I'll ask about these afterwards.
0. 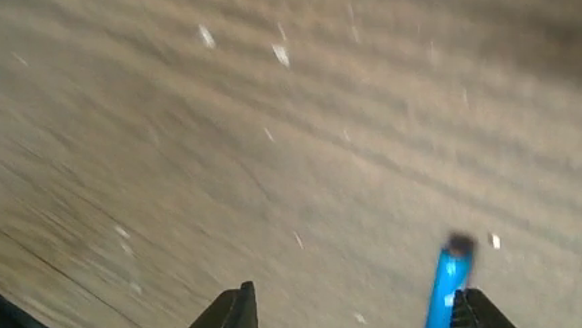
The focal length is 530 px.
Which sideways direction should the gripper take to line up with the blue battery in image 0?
right
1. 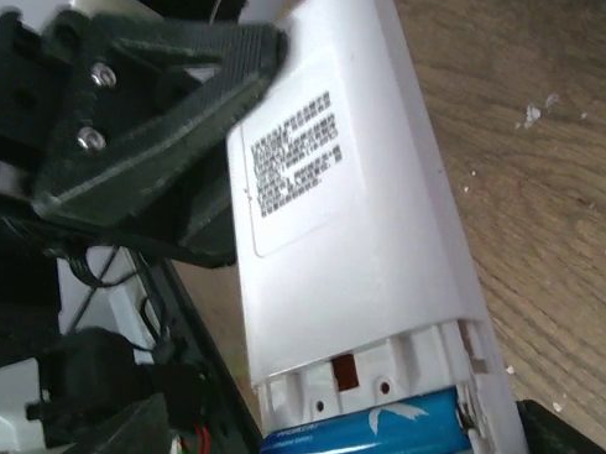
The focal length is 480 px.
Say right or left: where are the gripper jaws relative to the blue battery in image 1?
left
